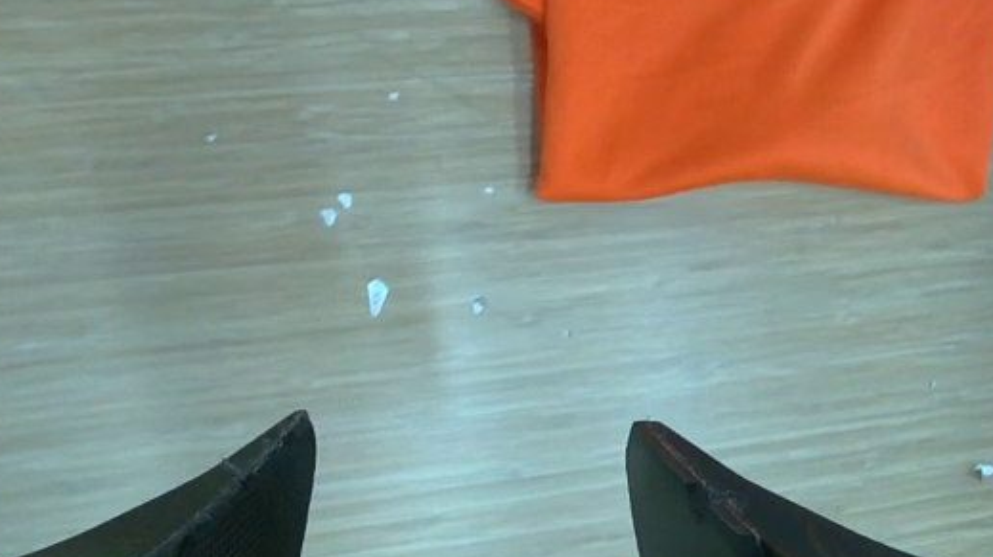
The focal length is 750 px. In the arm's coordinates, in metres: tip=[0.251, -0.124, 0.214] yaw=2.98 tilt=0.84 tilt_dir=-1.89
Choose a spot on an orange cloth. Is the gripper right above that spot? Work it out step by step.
Orange cloth: at (741, 29)
Where the gripper would land: (404, 358)
Error right in the picture: about 0.150 m
Error up in the picture: about 0.150 m
Picture right, in the arm's axes = (cos(yaw), sin(yaw)) = (cos(2.98), sin(2.98)) = (-0.987, 0.161)
Picture up, in the arm's axes = (-sin(yaw), cos(yaw)) = (-0.161, -0.987)
Move = error right * picture right + error up * picture up = 0.150 * (-0.987, 0.161) + 0.150 * (-0.161, -0.987) = (-0.172, -0.124) m
Goal = tip + move = (0.251, -0.124) + (-0.172, -0.124) = (0.079, -0.248) m
Length of the move = sqrt((-0.172)^2 + (-0.124)^2) = 0.212 m
Lined up (within 0.02 m)? 0.212 >= 0.02, so no
